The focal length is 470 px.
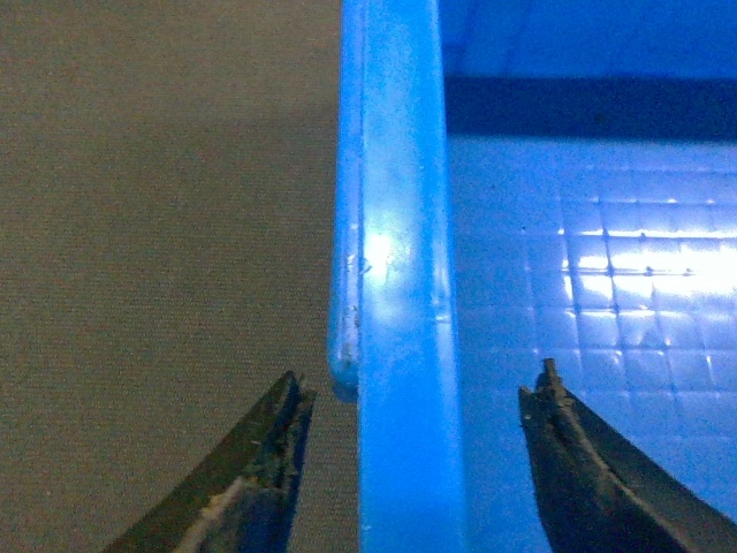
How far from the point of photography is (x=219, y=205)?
0.875ft

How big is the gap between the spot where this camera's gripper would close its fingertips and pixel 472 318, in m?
0.142

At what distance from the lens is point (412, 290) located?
7.6 centimetres

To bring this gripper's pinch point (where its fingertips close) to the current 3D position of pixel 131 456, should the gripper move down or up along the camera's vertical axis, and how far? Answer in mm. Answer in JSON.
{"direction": "down", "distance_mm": 58}

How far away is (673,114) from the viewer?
28.2 centimetres

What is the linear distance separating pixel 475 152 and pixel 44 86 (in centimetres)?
27.6

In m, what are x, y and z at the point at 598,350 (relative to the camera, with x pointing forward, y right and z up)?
(0.233, 0.110, -0.032)

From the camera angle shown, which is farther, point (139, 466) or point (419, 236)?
point (139, 466)

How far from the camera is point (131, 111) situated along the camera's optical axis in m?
0.290

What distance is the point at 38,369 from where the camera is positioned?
0.234 meters

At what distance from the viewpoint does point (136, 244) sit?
0.257 metres

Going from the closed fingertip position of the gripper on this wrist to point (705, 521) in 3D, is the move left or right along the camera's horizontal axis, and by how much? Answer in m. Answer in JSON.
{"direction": "right", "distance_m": 0.036}

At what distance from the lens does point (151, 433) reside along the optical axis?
224 millimetres

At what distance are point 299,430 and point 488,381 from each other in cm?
16.0

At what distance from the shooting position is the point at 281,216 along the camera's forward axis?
265mm

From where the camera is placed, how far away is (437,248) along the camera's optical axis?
7.8 centimetres

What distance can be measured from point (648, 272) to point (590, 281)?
34mm

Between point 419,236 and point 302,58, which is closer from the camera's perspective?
point 419,236

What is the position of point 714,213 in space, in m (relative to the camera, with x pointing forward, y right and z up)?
(0.261, 0.189, 0.041)

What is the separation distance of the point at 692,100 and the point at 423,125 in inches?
11.31

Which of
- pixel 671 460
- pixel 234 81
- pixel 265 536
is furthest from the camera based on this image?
pixel 234 81

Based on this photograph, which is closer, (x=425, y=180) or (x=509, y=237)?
(x=425, y=180)

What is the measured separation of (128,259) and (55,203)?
0.199 ft

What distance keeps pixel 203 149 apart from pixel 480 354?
20.1 centimetres

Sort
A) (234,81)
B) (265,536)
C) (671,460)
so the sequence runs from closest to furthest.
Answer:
(265,536)
(671,460)
(234,81)

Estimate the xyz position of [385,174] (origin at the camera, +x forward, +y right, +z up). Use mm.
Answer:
(81, 1, 20)

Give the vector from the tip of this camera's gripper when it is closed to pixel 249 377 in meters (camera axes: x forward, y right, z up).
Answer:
(0.133, -0.074, -0.023)
